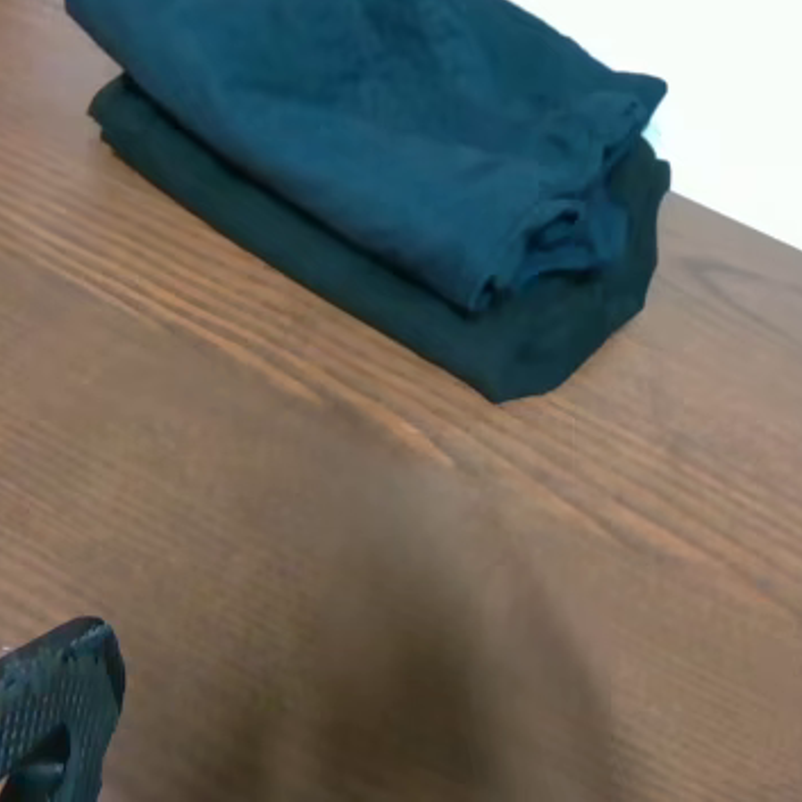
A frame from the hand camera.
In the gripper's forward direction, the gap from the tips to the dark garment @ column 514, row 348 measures 24.5 centimeters.
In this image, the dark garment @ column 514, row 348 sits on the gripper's right.
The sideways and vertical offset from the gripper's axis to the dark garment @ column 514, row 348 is 2.0 centimeters to the right and 5.9 centimeters down.
